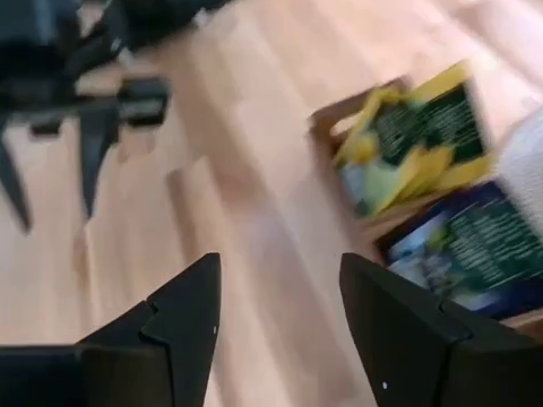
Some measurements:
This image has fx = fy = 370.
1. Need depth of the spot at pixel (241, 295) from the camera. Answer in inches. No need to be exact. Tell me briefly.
The spot at pixel (241, 295) sits about 11 inches away.
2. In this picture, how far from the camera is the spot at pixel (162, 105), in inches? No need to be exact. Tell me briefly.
The depth is 11 inches.
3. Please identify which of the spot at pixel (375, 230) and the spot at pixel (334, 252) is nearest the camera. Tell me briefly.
That's the spot at pixel (375, 230).
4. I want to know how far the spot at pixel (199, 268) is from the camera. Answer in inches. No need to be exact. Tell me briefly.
Looks like 4 inches.
